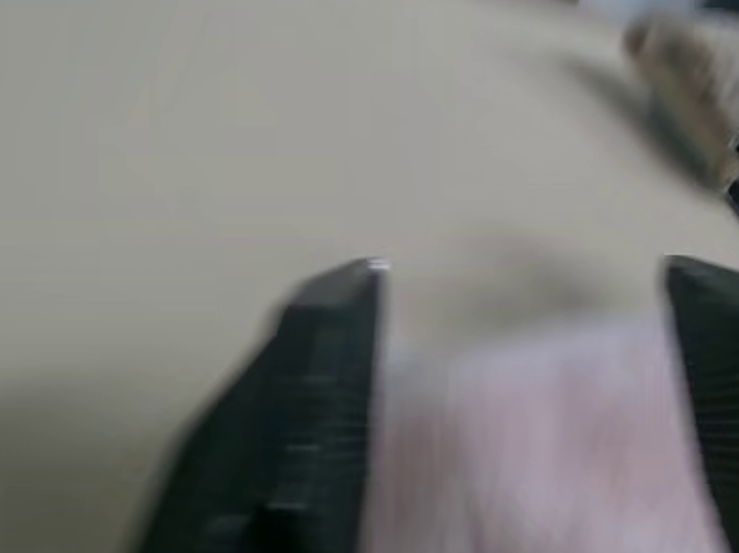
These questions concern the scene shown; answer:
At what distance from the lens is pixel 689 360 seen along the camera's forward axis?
0.090 m

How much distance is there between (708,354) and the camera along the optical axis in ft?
0.277

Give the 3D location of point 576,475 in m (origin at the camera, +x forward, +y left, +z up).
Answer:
(0.118, -0.034, -0.032)

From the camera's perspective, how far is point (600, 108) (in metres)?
0.466

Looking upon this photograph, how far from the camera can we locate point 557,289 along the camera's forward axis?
247mm

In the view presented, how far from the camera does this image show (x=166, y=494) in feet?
0.237

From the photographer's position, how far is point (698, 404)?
8.6 centimetres

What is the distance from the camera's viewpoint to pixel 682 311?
9.5 centimetres

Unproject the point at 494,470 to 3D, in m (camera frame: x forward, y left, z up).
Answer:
(0.113, -0.019, -0.030)

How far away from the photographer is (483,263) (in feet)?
0.788

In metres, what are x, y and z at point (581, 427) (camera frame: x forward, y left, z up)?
(0.126, -0.037, -0.026)

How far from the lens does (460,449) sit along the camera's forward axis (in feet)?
0.374
